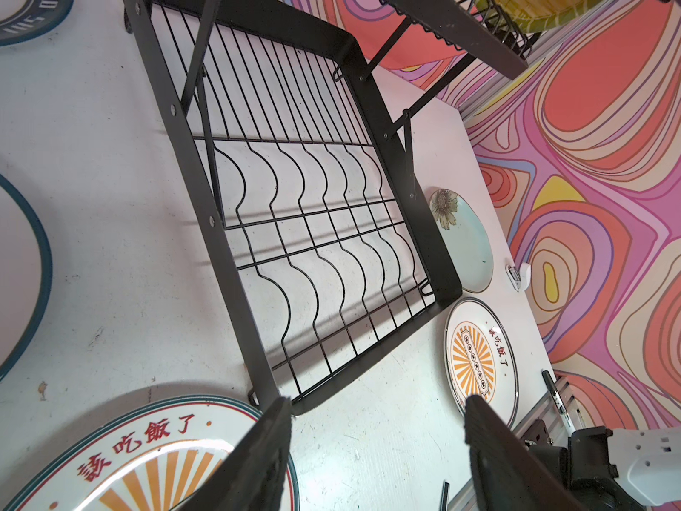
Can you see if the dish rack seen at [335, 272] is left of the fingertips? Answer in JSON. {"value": true}
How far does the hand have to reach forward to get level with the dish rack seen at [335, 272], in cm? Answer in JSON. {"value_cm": 23.0}
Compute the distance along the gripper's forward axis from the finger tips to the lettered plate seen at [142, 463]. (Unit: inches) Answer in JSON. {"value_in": 2.1}
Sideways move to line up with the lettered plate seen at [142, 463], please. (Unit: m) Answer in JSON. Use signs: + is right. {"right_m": -0.159}
